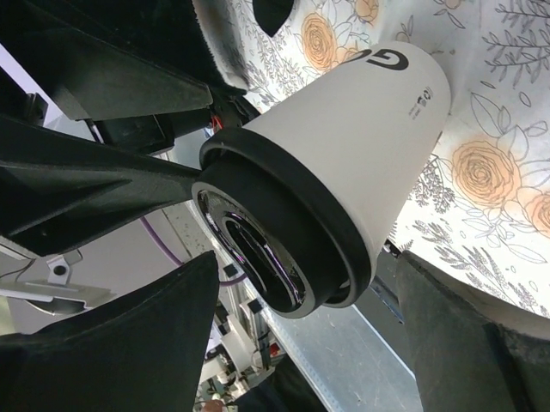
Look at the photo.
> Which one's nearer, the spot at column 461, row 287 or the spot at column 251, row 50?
the spot at column 461, row 287
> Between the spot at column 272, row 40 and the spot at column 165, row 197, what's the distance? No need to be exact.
around 20 cm
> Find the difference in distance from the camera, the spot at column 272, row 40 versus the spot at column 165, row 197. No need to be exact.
around 15 cm
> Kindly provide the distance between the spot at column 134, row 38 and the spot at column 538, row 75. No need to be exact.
around 32 cm
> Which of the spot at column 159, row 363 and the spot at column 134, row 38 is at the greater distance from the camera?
the spot at column 134, row 38
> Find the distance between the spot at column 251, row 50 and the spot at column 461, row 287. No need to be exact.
around 32 cm
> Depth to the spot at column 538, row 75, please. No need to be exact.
around 15 cm
